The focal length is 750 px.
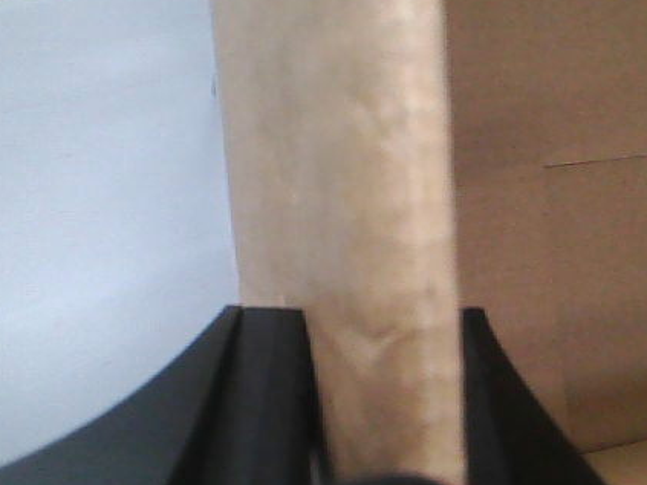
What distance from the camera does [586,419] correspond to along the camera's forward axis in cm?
34.6

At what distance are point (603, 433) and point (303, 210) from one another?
0.287 m

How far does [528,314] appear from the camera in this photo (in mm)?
334

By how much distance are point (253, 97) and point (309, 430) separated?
2.87 inches

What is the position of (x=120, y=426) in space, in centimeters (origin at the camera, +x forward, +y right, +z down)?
(8.1, -2.1, 1.9)

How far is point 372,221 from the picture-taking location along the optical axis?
8.2cm

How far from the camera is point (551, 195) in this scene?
336 millimetres

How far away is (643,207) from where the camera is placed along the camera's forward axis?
348 millimetres

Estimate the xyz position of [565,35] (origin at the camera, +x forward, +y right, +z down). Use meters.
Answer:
(0.332, 0.108, -0.092)

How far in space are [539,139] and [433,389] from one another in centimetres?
27.4

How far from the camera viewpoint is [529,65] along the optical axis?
0.329 metres

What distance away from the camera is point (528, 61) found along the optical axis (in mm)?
329

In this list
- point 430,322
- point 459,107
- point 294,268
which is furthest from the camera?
point 459,107

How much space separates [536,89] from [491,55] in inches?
1.01

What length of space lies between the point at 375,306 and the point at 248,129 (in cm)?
8.6

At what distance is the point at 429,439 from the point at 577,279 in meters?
0.280

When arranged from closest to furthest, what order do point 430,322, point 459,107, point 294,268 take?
point 430,322 < point 294,268 < point 459,107

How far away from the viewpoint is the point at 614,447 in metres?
0.348

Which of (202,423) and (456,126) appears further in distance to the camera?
(456,126)

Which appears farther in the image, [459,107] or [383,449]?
[459,107]

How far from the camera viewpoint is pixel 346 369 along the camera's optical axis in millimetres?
92

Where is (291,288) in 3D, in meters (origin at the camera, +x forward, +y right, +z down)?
(0.125, -0.005, 0.007)

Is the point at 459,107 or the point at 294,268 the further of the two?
the point at 459,107
